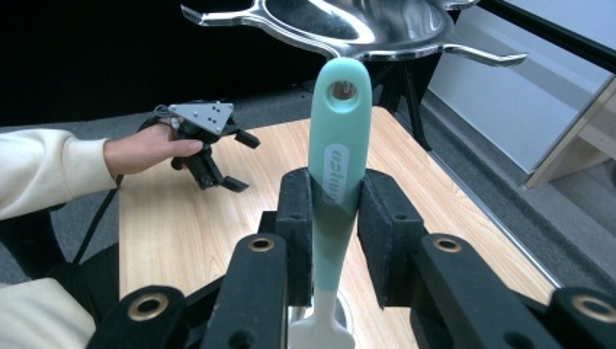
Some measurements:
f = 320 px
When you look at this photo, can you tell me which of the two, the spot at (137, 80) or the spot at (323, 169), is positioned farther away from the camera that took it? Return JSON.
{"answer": "spot at (137, 80)"}
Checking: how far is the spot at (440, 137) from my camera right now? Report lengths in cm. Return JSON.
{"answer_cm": 172.9}
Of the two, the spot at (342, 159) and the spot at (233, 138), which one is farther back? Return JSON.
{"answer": "spot at (233, 138)"}
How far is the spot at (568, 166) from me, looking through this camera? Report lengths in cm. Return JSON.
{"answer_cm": 148.9}
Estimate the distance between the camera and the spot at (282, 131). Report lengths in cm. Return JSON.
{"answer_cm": 69.0}
